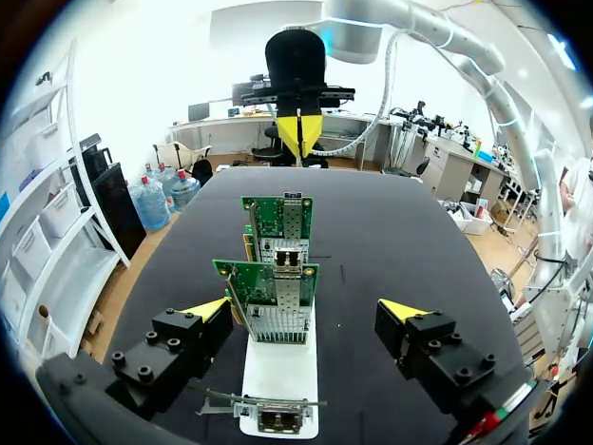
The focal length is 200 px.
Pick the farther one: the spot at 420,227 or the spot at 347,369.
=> the spot at 420,227
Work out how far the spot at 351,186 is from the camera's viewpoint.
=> around 52.3 centimetres
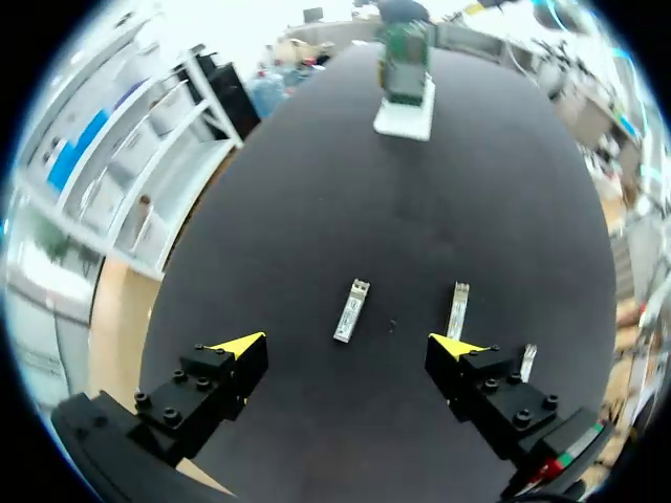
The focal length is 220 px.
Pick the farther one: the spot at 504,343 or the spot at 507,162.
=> the spot at 507,162
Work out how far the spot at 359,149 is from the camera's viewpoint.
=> around 27.3 centimetres
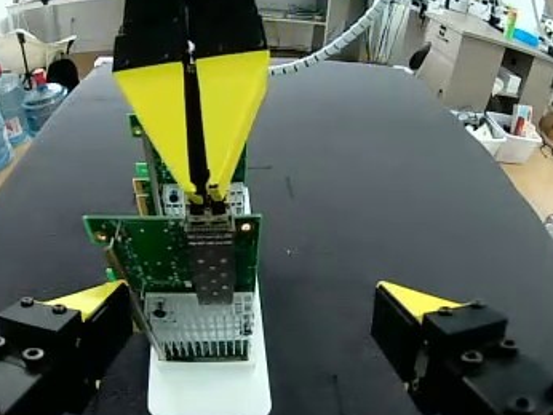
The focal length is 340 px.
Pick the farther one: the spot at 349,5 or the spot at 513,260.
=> the spot at 349,5
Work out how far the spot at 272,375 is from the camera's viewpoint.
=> around 21.4 centimetres
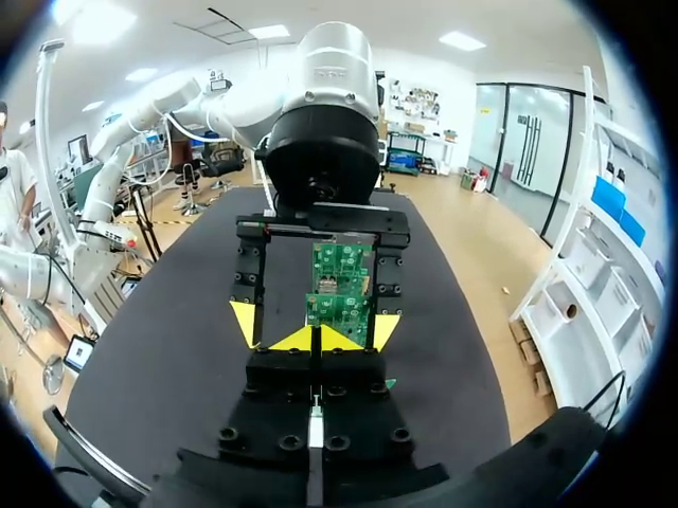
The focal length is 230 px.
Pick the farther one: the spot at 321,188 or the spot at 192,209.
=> the spot at 192,209
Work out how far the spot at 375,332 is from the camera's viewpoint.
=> around 15.1 centimetres
